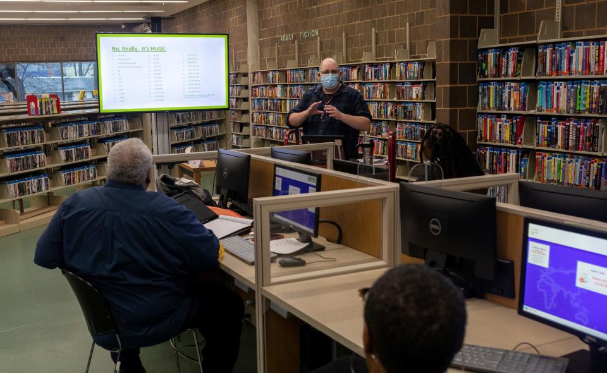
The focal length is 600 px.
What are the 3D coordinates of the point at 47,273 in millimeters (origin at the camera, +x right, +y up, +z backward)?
(-2264, -770, -5270)

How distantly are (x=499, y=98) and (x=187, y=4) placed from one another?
383 inches

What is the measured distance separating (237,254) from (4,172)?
5129 mm

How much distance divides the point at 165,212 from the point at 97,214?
29 centimetres

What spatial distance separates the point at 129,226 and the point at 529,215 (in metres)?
1.57

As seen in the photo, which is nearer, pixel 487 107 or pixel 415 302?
pixel 415 302

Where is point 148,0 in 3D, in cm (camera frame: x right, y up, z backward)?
(-319, 383, -1223)

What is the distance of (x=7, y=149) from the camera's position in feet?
22.8

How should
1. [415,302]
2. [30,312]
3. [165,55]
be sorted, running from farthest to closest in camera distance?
[165,55]
[30,312]
[415,302]

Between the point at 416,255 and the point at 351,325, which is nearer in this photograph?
the point at 351,325

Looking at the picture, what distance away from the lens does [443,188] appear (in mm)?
2443

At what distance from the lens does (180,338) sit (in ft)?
12.8

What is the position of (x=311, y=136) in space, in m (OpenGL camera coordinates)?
(0.06, 0.38, -4.54)

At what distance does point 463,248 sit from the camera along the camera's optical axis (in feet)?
7.14

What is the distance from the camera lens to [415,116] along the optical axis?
732cm

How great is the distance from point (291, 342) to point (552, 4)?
4.52 m

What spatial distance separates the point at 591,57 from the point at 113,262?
420 centimetres

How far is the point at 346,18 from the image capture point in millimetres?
9023

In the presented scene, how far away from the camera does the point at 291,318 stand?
2.63 m

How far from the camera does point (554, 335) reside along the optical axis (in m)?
1.93

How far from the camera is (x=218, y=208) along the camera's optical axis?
12.8 ft

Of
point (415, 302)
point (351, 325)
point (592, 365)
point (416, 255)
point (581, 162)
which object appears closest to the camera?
point (415, 302)

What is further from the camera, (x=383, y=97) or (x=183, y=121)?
(x=183, y=121)
